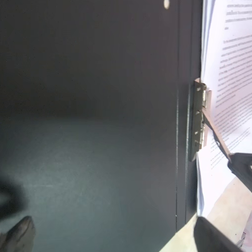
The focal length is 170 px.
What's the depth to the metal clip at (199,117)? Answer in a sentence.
Along the camera's viewing axis, the metal clip at (199,117) is 7.3 in out.

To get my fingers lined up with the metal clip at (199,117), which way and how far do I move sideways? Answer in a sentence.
For the fingers to line up with the metal clip at (199,117), the hand should shift 3.9 in to the right.

